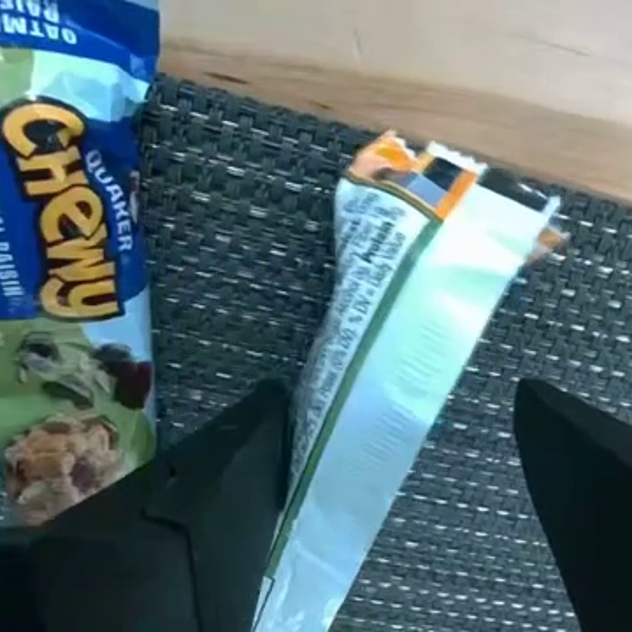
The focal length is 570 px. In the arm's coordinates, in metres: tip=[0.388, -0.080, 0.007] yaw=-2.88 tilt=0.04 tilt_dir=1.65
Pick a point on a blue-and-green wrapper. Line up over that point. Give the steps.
Blue-and-green wrapper: pixel (6, 79)
Where the gripper would land: (414, 407)
Offset right in the picture ~ -0.057 m
Offset up in the picture ~ 0.059 m
Picture right, in the arm's axes = (cos(yaw), sin(yaw)) = (cos(-2.88), sin(-2.88)) = (-0.966, -0.259)
Picture up, in the arm's axes = (-sin(yaw), cos(yaw)) = (0.259, -0.966)
Move = offset right * picture right + offset up * picture up = -0.057 * (-0.966, -0.259) + 0.059 * (0.259, -0.966) = (0.070, -0.042) m
Goal = tip + move = (0.388, -0.080) + (0.070, -0.042) = (0.458, -0.122) m
Length of the move = sqrt(0.070**2 + (-0.042)**2) = 0.082 m
Lined up before moving (within 0.02 m)? 0.082 >= 0.02, so no
